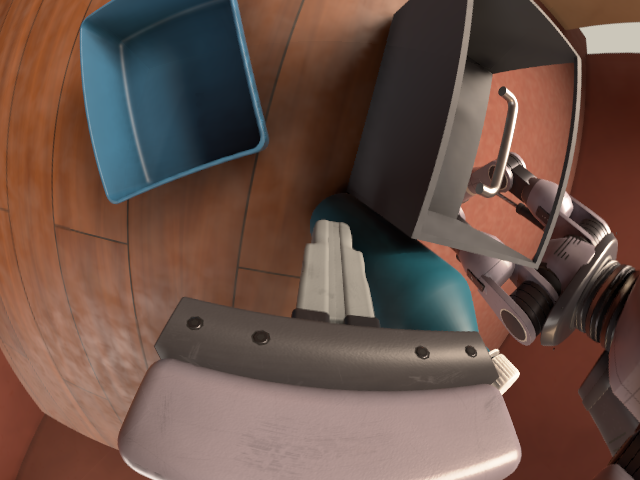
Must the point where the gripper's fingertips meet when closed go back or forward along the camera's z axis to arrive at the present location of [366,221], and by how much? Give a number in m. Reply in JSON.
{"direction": "forward", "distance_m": 0.019}

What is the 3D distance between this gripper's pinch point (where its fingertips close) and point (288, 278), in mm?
125

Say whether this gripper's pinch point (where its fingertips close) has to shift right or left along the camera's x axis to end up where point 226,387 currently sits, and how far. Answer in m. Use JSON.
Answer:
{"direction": "left", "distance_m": 0.025}

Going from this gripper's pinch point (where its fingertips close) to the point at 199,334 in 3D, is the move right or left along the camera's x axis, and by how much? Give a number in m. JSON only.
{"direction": "left", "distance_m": 0.035}

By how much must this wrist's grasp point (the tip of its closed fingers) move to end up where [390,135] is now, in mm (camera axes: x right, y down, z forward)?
(44, -74, 9)

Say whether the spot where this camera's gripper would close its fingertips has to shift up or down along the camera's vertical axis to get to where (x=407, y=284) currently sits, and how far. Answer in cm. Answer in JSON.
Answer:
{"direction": "down", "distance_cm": 2.1}

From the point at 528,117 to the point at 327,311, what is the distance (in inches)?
68.65

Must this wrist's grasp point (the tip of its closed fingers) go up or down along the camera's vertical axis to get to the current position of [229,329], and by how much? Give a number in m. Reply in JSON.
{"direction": "down", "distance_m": 0.022}

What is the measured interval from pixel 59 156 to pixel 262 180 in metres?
0.255

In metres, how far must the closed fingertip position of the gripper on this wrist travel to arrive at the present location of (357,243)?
0.019

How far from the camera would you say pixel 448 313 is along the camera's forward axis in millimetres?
103

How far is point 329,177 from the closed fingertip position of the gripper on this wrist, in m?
0.100

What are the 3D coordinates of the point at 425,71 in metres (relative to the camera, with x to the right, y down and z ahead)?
(0.065, -0.104, 0.123)

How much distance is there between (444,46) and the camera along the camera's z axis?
10.2 centimetres

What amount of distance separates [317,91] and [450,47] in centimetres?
13.2

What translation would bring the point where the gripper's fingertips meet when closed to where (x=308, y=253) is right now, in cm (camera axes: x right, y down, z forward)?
(-1.1, 0.5, -4.1)

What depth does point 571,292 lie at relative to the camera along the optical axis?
308 millimetres

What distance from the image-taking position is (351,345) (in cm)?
6.1

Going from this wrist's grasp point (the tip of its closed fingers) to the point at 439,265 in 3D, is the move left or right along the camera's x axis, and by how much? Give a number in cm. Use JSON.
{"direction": "right", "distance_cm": 5.6}

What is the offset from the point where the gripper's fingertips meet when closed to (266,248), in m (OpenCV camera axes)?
(-0.059, 0.008, 0.096)
